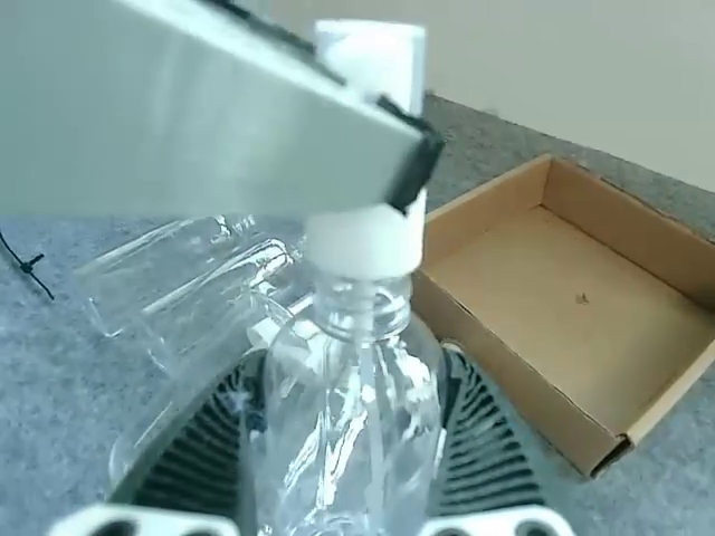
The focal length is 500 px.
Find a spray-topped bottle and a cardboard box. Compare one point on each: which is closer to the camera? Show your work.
Spray-topped bottle: at (353, 421), depth ≈ 10.8 cm
Cardboard box: at (577, 293), depth ≈ 31.3 cm
Comparison: 10.8 < 31.3
Closer: spray-topped bottle
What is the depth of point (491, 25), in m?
0.43
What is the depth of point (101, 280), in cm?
29.8
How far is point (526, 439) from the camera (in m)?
0.09
